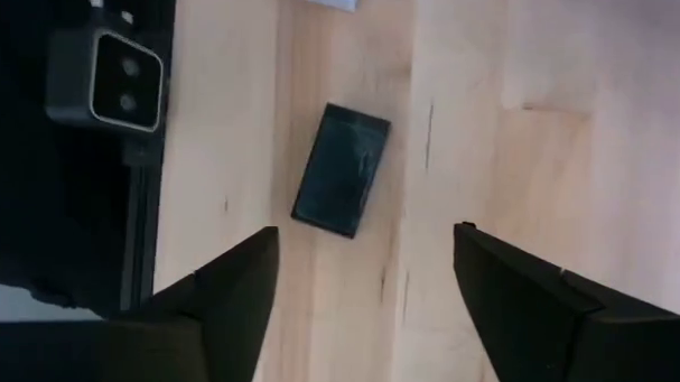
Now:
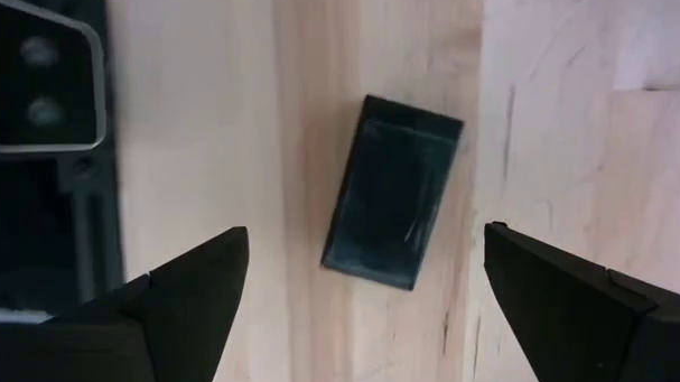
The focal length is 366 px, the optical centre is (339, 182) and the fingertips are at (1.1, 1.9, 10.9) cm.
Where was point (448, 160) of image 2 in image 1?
[381, 149]
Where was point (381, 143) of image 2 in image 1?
[336, 135]
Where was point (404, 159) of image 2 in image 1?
[350, 145]
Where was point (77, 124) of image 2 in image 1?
[144, 114]
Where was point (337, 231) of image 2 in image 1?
[303, 193]
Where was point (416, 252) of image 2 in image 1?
[356, 210]
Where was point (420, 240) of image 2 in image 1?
[360, 201]
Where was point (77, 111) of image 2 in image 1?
[144, 107]
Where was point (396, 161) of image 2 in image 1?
[344, 146]
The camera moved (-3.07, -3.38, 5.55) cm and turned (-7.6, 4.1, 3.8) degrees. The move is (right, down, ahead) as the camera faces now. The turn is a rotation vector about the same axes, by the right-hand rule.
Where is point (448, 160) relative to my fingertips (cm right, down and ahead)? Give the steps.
In image 1: (381, 149)
Lens distortion: small
Corrected for the turn = (381, 149) rotated by (7.6, -4.1, -3.8) degrees = (351, 98)
Parallax in x = 351 − 448 = -97 px
Pixels from centre = 351 − 339 = 12 px
Depth = (focal length × move right − pixels from centre × move ahead) ÷ parallax = (366 × (-3.07) − 12 × 5.55) ÷ (-97) = (-1123.62 − 66.6) ÷ (-97) = -1190.22 ÷ (-97) = 12.3 cm
Right of the camera = (x − centre x) × depth ÷ focal length = (448 − 339) × 12.3 ÷ 366 = 3.7 cm
Down from the camera = (y − centre y) × depth ÷ focal length = (160 − 182) × 12.3 ÷ 366 = -0.7 cm
Offset = (right, down, depth) − fingertips = (3.7, -0.7, 12.3) − (1.1, 1.9, 10.9) = (2.6, -2.6, 1.4) cm
Between the fingers? no
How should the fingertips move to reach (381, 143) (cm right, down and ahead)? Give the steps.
In image 1: (336, 135)
Lens distortion: small
Corrected for the turn = (336, 135) rotated by (7.6, -4.1, -3.8) degrees = (304, 85)
Parallax in x = 304 − 381 = -77 px
Pixels from centre = 304 − 339 = -35 px
Depth = (focal length × move right − pixels from centre × move ahead) ÷ parallax = (366 × (-3.07) − (-35) × 5.55) ÷ (-77) = (-1123.62 − (-194.25)) ÷ (-77) = -929.37 ÷ (-77) = 12.1 cm
Right of the camera = (x − centre x) × depth ÷ focal length = (381 − 339) × 12.1 ÷ 366 = 1.4 cm
Down from the camera = (y − centre y) × depth ÷ focal length = (143 − 182) × 12.1 ÷ 366 = -1.3 cm
Offset = (right, down, depth) − fingertips = (1.4, -1.3, 12.1) − (1.1, 1.9, 10.9) = (0.3, -3.2, 1.2) cm
Between the fingers? no
